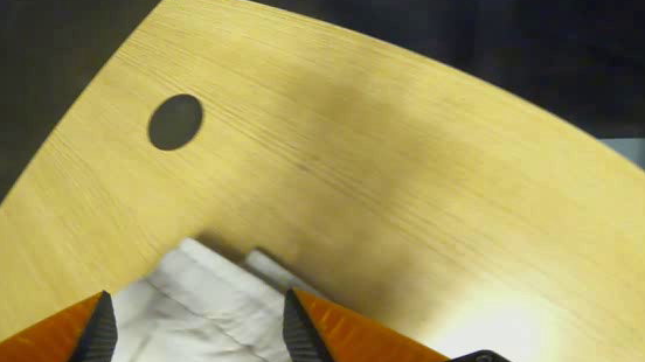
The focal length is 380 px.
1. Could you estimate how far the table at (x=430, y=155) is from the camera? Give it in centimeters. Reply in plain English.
Along the camera's viewing axis, the table at (x=430, y=155) is 24.1 centimeters out.
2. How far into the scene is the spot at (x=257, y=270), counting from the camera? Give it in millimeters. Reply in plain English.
The spot at (x=257, y=270) appears at a camera distance of 214 millimeters.
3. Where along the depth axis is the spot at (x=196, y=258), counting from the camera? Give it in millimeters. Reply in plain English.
Along the camera's viewing axis, the spot at (x=196, y=258) is 197 millimeters out.
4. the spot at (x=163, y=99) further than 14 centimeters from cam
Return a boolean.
True
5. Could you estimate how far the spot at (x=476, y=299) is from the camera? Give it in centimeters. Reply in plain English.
The distance from the camera to the spot at (x=476, y=299) is 20.4 centimeters.
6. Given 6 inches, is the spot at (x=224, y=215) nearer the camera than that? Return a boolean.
False
